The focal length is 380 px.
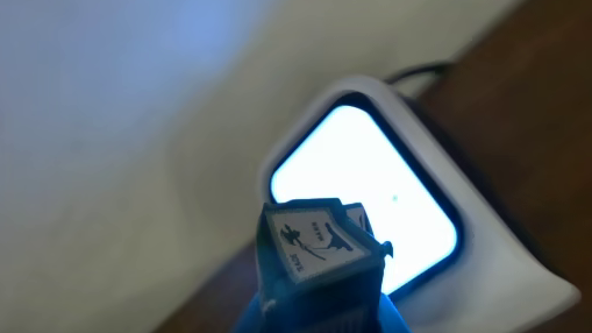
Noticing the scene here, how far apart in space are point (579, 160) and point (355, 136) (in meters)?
0.107

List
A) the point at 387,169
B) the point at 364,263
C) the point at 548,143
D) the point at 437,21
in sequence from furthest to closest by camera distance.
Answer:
the point at 437,21 > the point at 548,143 > the point at 387,169 > the point at 364,263

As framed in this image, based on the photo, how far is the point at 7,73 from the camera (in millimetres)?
176

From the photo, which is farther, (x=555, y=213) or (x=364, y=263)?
(x=555, y=213)

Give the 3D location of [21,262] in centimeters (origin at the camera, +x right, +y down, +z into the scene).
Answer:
(-20.0, 7.1, 28.6)

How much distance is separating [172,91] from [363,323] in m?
0.167

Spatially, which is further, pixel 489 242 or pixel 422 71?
pixel 422 71

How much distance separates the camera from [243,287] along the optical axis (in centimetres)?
33.5

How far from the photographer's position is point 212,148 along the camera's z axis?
0.801ft

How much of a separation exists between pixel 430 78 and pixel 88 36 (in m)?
0.190

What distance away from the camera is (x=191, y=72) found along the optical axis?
0.198m

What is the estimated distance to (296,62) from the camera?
0.209 meters

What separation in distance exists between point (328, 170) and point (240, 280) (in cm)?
21.1

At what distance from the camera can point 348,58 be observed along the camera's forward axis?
21.5cm

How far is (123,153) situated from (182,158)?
0.109ft

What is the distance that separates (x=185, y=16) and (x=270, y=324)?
0.487 feet

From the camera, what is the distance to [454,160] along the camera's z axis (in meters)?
0.141

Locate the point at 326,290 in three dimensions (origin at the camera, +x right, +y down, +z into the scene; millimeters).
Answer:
(6, 23, 69)

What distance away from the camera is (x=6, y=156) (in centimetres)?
21.0

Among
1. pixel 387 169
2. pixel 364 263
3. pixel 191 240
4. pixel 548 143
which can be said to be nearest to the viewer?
pixel 364 263

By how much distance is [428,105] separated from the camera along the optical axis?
235 mm

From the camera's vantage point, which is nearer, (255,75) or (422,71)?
(255,75)

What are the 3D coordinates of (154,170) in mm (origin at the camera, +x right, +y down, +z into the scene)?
(-90, 3, 247)
